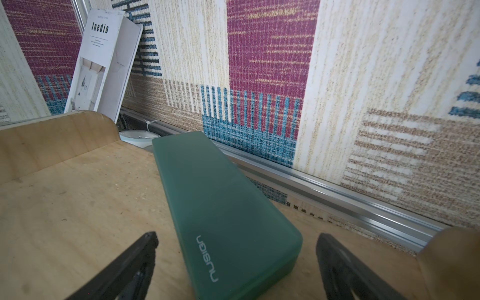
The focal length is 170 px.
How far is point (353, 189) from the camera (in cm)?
25.6
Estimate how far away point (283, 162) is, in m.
0.305
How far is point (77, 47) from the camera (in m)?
0.506
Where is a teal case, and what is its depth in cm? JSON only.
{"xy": [240, 242], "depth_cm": 10.6}
